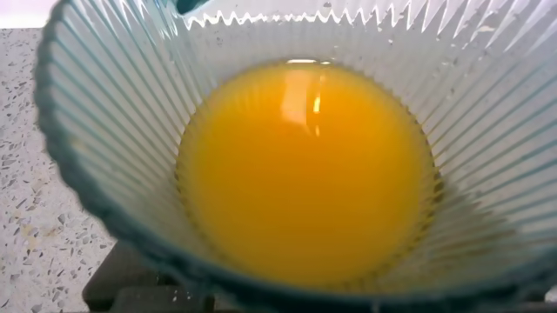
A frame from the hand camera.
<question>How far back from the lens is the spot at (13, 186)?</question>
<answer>Around 5.8 inches.</answer>
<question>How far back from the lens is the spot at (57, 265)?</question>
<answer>Around 5.0 inches.</answer>
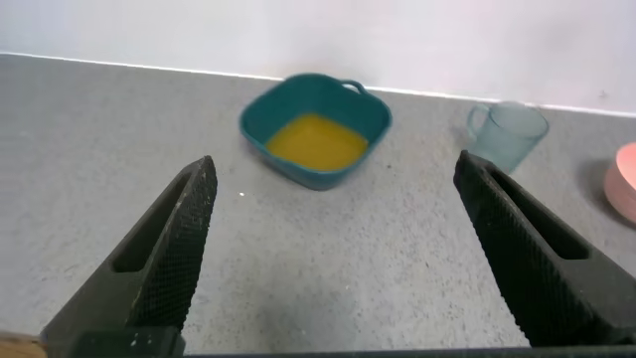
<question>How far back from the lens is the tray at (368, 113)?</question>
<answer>Around 22.2 inches.</answer>
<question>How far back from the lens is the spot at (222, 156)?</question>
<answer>Around 22.3 inches.</answer>
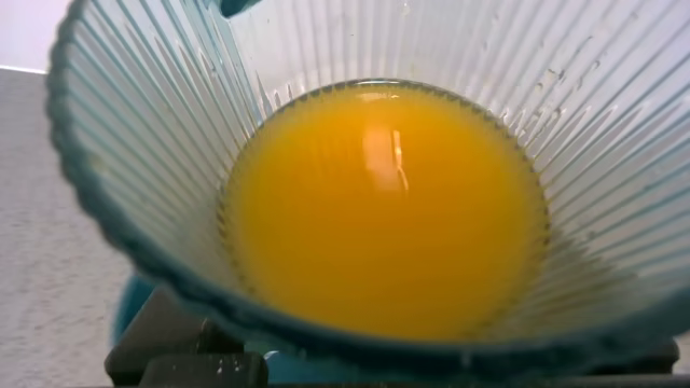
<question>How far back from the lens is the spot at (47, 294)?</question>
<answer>Around 12.1 inches.</answer>
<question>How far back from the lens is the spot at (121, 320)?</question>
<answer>Around 8.1 inches.</answer>
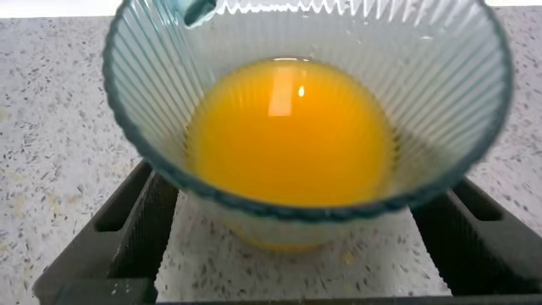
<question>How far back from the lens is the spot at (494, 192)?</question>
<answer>Around 5.9 inches.</answer>
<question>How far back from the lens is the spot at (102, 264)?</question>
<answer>Around 2.6 inches.</answer>
